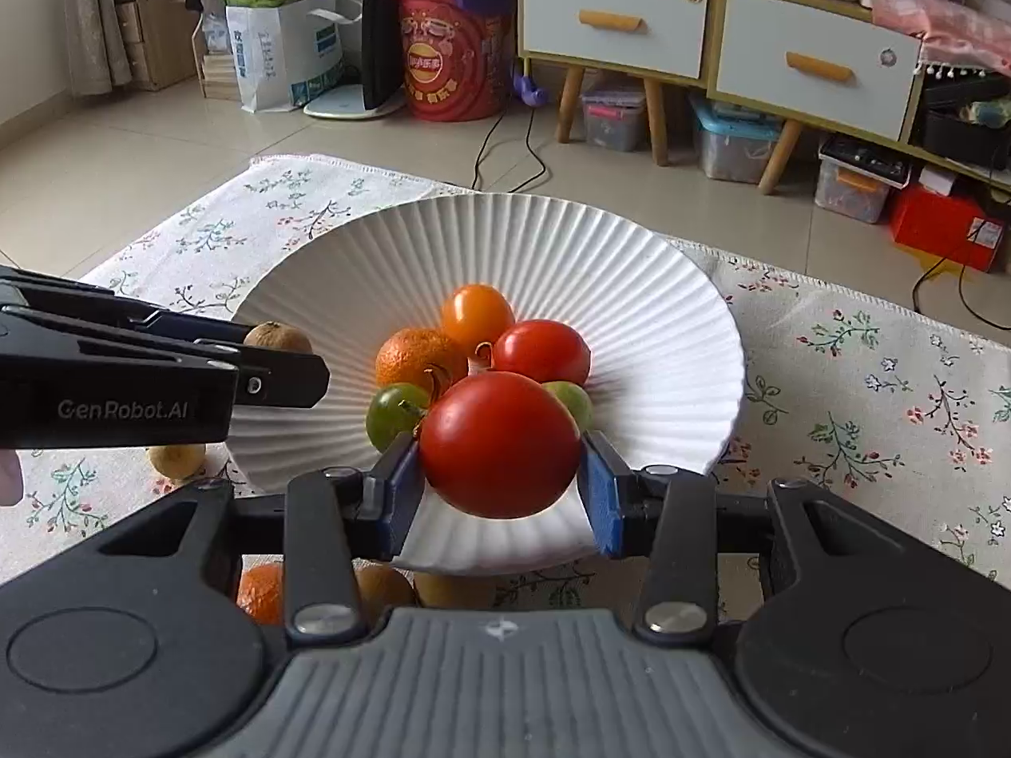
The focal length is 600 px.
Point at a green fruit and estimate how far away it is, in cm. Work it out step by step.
Location: (394, 411)
Endpoints: (367, 431), (423, 390)
Size in the image = sqrt((423 - 367)**2 + (431 - 390)**2) = 69 px
True size ~ 2.5 cm
Depth = focal length * true size / size in the image = 600 * 2.5 / 69 = 21.7 cm
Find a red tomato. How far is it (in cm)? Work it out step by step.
Location: (497, 440)
Endpoints: (440, 399), (558, 497)
Size in the image = sqrt((558 - 440)**2 + (497 - 399)**2) = 153 px
True size ~ 3.4 cm
Depth = focal length * true size / size in the image = 600 * 3.4 / 153 = 13.3 cm
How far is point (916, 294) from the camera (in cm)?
82.8
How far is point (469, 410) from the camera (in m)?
0.124
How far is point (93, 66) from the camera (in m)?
1.646
